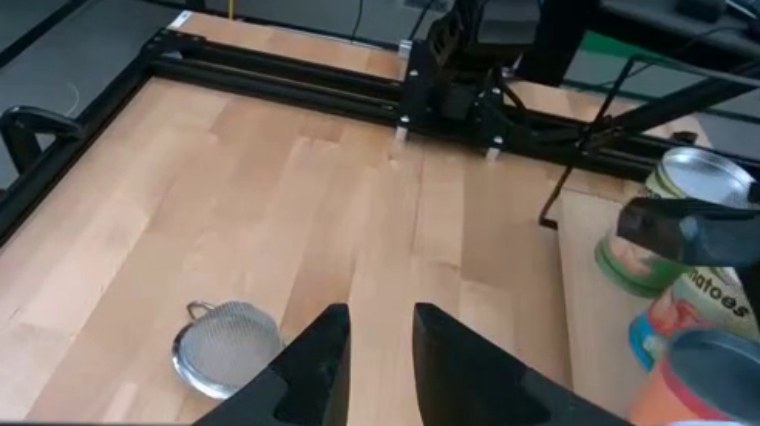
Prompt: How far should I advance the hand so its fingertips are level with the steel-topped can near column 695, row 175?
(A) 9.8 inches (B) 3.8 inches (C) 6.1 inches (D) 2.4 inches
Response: (A) 9.8 inches

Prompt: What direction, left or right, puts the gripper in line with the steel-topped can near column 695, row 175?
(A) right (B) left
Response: (A) right

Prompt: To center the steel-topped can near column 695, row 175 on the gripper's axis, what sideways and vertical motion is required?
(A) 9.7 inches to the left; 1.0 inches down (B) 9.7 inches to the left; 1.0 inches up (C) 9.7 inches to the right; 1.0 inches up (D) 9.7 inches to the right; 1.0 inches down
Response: (D) 9.7 inches to the right; 1.0 inches down

